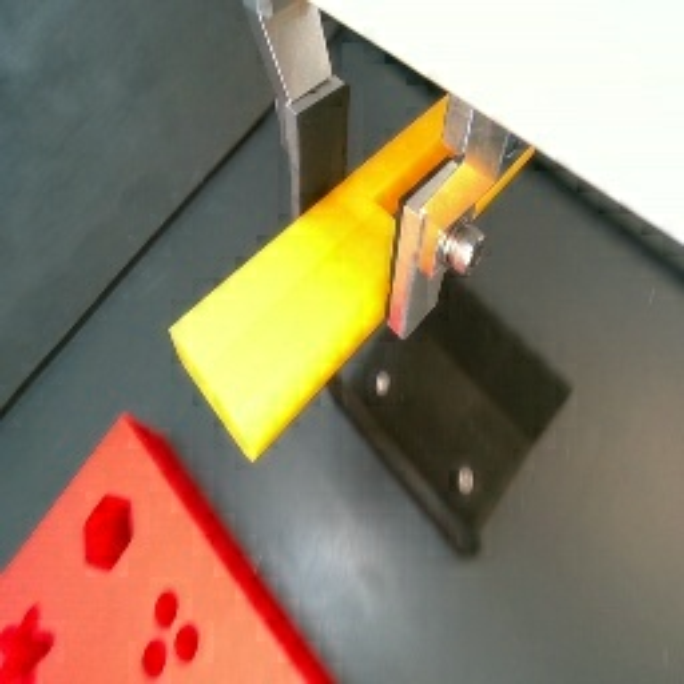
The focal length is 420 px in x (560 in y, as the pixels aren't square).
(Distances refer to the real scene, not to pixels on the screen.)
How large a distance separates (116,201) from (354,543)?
11.70 inches

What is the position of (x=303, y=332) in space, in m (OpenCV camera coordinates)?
(-0.010, -0.003, 0.131)

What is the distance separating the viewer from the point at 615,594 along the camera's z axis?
0.846 feet

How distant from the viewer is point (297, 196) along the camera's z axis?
15.2cm

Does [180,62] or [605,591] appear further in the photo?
[180,62]

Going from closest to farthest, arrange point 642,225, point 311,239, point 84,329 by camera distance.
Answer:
point 311,239 → point 642,225 → point 84,329

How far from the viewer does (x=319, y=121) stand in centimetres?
14.2

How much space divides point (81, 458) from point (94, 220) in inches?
6.05

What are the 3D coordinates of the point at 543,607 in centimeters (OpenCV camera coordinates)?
(13.2, 12.5, 26.2)

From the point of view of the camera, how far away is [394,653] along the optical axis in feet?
0.879

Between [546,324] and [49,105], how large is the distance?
0.413 metres

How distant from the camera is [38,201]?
1.130 ft

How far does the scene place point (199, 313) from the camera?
13.4 cm

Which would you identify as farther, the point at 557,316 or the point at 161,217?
the point at 161,217

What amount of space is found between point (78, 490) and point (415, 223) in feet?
0.901

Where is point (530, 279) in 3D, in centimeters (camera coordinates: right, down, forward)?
(15.3, -3.8, 32.4)

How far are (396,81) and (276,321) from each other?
0.337 meters

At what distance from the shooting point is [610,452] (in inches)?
11.05

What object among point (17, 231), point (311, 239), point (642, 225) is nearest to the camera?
point (311, 239)

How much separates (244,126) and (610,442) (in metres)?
0.364

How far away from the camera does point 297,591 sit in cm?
28.8

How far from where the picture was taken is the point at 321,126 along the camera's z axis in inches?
5.64

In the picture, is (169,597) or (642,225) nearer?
(169,597)
